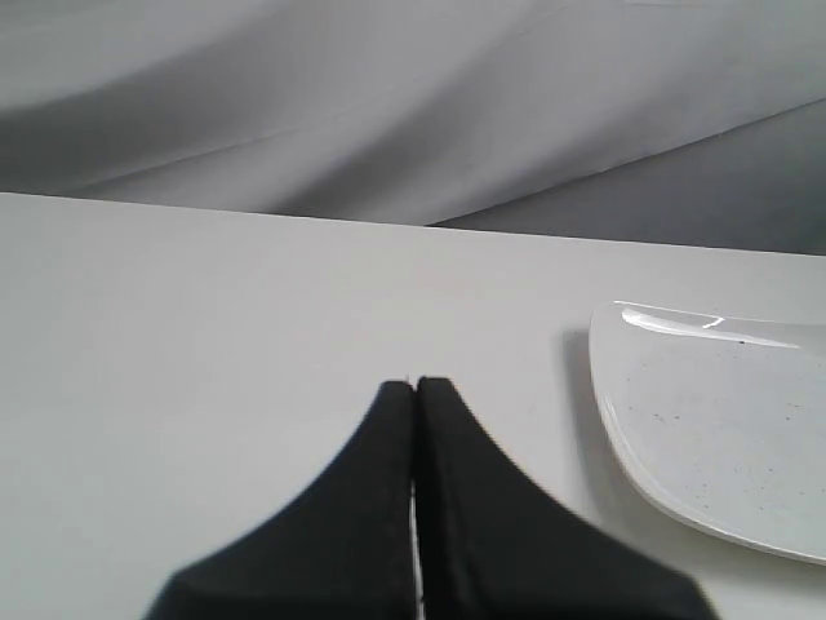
Operator: left shift needed to align gripper with the plate at (723, 433)? Write 1 for yes and 0 for no.
Robot: 0
Operator: Would the gripper still be short of the plate at (723, 433) after advancing 43 cm in the direction it points? Write 1 for yes and 0 for no.
Robot: 0
